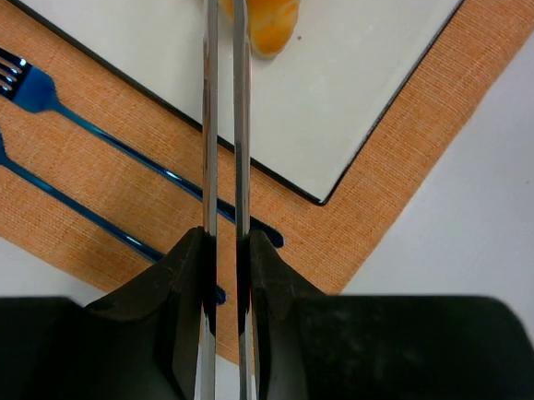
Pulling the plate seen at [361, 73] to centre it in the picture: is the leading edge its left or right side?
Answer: left
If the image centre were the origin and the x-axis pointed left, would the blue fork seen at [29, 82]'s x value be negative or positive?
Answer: positive
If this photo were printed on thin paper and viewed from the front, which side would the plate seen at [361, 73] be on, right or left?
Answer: right
